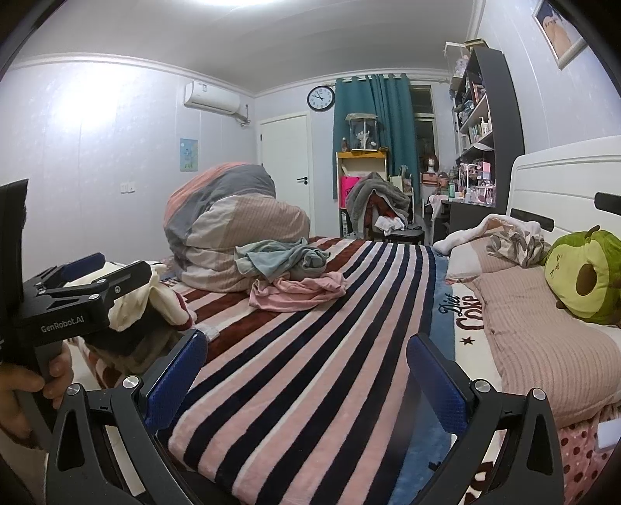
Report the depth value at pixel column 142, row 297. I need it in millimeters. 339 mm
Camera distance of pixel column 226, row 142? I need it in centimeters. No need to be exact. 292 cm
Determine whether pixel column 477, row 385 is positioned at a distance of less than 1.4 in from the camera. nope
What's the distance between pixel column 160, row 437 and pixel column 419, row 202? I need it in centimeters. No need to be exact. 311 cm
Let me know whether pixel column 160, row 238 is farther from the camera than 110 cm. yep
